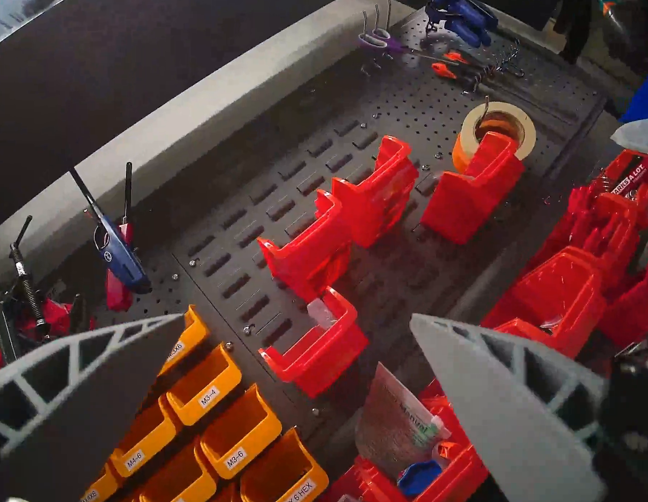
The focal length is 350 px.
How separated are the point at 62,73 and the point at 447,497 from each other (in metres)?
0.80

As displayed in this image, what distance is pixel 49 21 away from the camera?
0.44 metres

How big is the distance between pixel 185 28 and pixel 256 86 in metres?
0.29

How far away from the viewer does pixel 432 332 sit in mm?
105

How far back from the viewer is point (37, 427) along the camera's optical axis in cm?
5.3

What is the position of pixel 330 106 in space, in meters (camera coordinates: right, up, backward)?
(0.018, 0.300, -0.710)

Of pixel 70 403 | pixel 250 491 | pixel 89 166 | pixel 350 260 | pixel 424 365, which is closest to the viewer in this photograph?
pixel 70 403

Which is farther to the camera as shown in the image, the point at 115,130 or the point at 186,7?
the point at 115,130

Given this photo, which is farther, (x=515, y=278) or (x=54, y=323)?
(x=515, y=278)

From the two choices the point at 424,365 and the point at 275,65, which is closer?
the point at 424,365

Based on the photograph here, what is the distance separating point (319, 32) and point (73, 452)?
1158 millimetres

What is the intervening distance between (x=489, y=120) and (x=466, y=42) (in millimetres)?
352

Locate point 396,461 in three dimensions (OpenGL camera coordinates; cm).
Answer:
(8.2, -23.4, -38.4)

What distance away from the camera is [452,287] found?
1.777ft

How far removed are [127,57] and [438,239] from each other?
65.7 centimetres

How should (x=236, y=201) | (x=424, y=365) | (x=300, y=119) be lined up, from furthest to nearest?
1. (x=300, y=119)
2. (x=236, y=201)
3. (x=424, y=365)

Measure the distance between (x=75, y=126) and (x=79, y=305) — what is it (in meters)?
0.40

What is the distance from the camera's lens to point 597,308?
34.4 cm

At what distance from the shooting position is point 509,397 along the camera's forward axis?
71mm

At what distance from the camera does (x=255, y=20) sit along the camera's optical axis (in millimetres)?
718

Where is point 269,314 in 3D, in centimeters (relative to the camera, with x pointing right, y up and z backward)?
(-8.0, -9.8, -53.4)

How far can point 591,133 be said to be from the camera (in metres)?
0.66

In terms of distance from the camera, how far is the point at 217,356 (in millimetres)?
482
